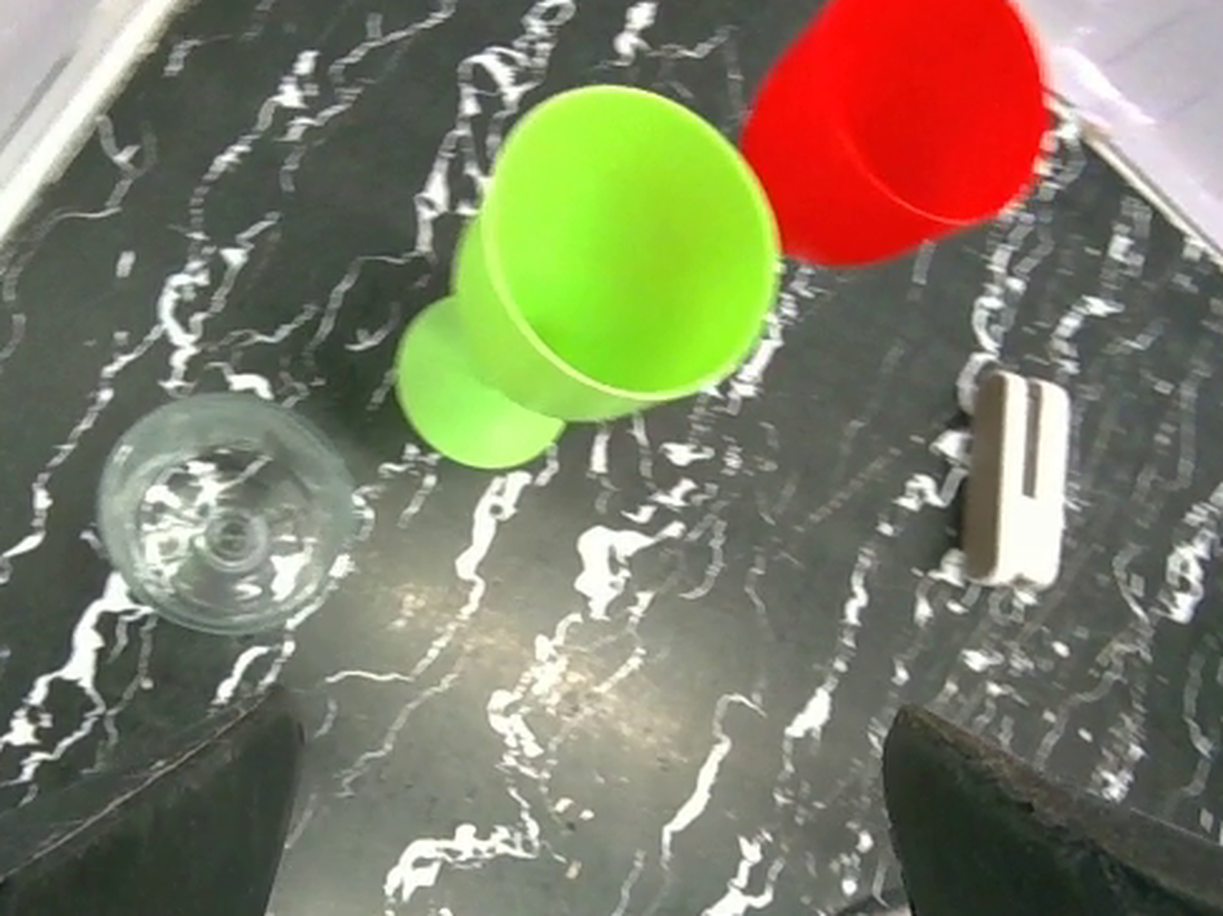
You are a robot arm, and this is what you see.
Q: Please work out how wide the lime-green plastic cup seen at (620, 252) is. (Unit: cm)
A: 7.8 cm.
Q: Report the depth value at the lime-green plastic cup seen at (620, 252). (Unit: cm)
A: 31.2 cm.
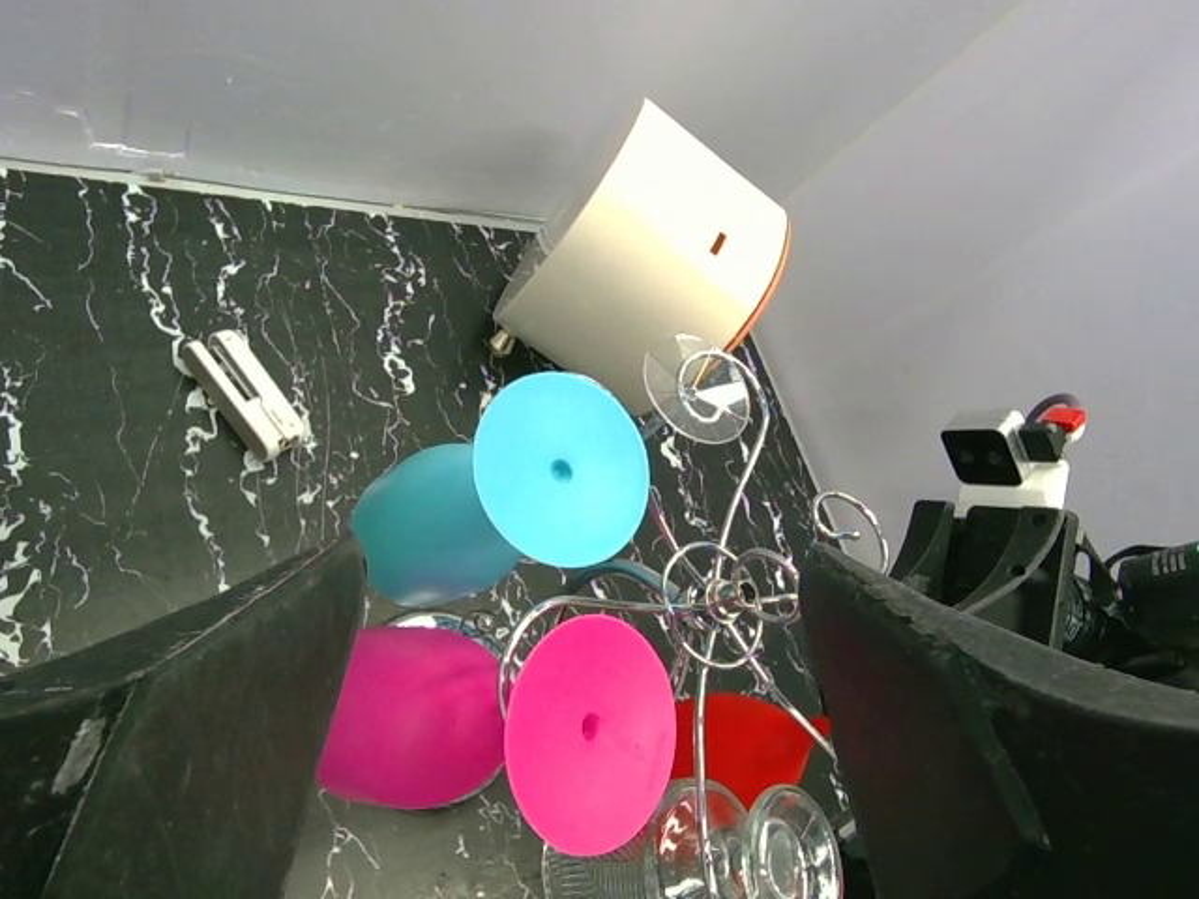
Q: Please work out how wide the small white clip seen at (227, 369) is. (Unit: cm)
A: 4.3 cm.
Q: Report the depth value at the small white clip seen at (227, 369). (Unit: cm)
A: 54.9 cm.
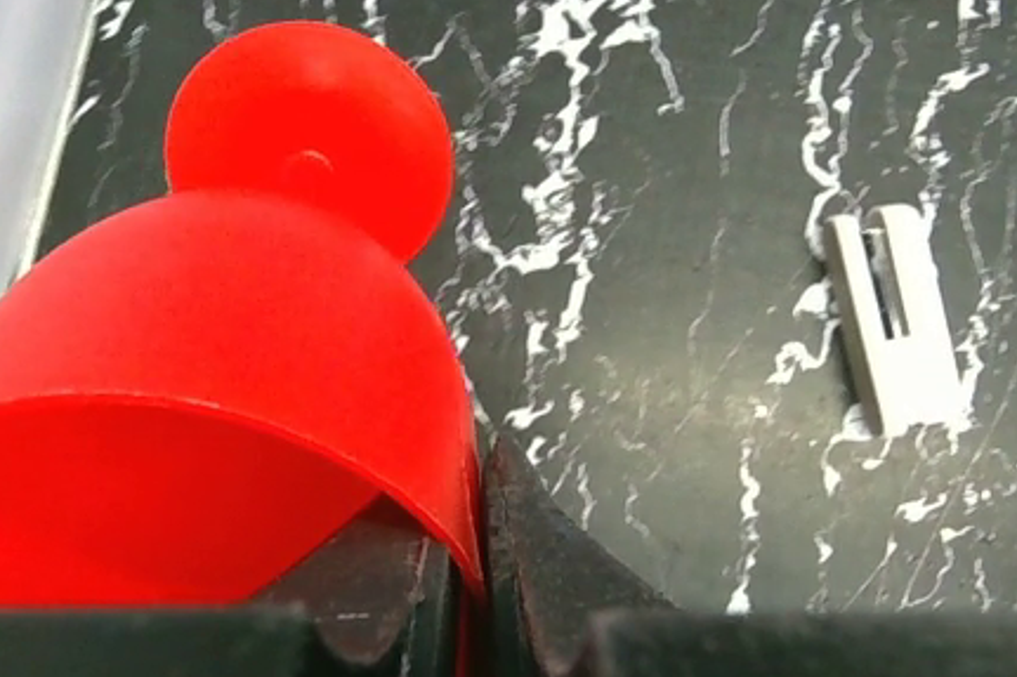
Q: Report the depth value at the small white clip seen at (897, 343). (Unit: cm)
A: 41.2 cm.
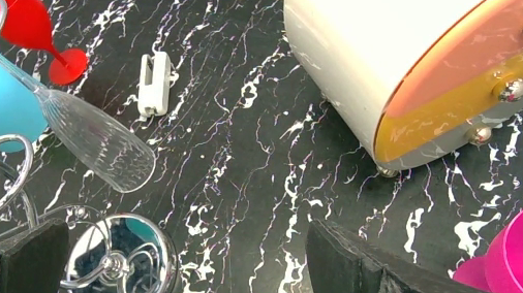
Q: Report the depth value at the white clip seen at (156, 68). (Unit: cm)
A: 59.9 cm.
